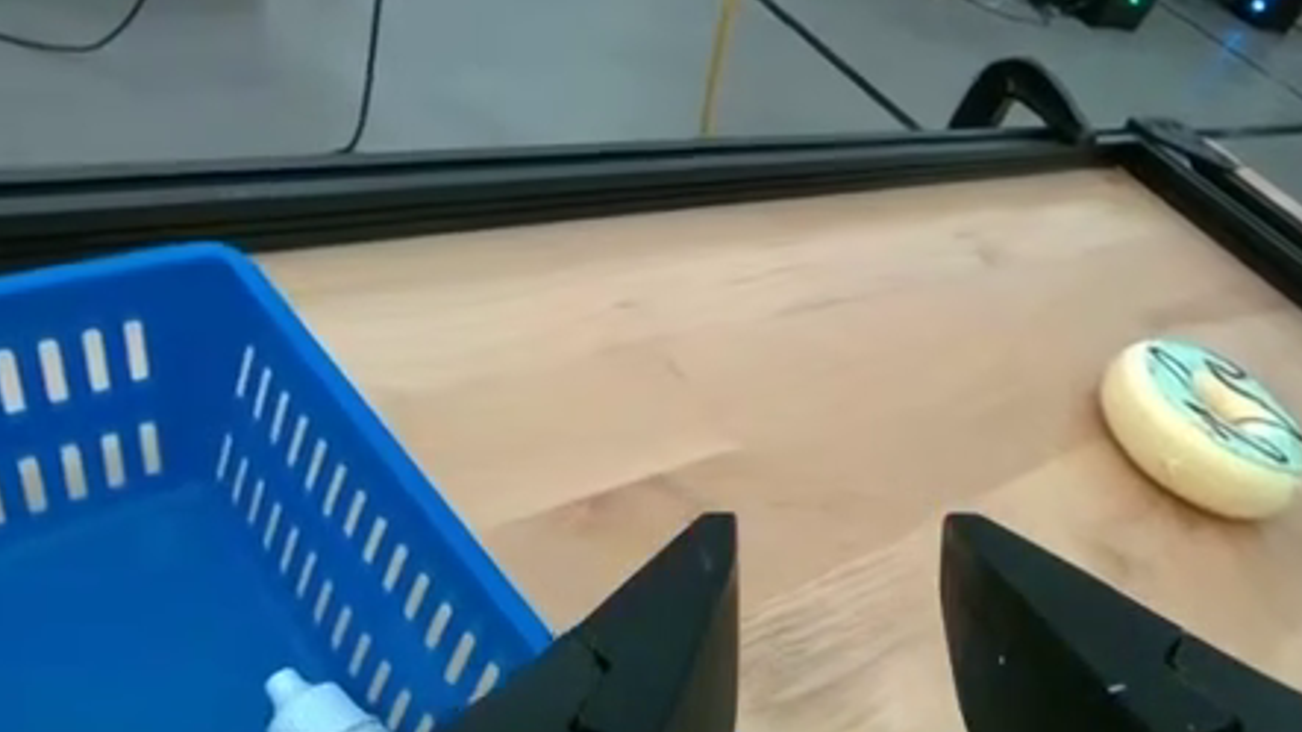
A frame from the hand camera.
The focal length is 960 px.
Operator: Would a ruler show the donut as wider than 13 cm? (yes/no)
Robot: No
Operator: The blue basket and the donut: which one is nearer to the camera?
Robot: blue basket
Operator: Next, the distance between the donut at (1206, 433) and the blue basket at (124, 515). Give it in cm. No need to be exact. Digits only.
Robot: 33
